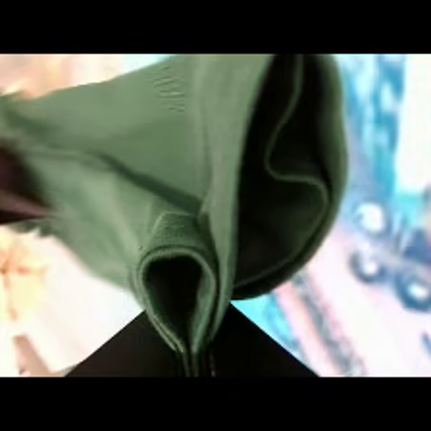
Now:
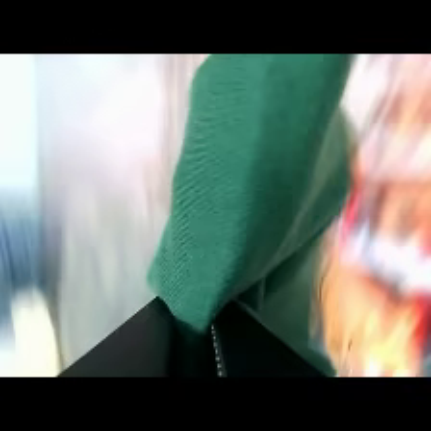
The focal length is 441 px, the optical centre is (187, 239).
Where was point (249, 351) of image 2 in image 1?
on the gripper
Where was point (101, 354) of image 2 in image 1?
on the gripper
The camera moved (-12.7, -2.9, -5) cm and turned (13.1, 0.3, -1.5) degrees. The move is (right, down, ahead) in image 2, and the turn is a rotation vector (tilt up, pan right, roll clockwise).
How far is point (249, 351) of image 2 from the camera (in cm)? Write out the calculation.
Same point in image 1: it moves with the camera, so can't triangulate
Depth: about 13.7 cm
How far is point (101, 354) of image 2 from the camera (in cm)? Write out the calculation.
Same point in image 1: it moves with the camera, so can't triangulate
Depth: about 13.4 cm
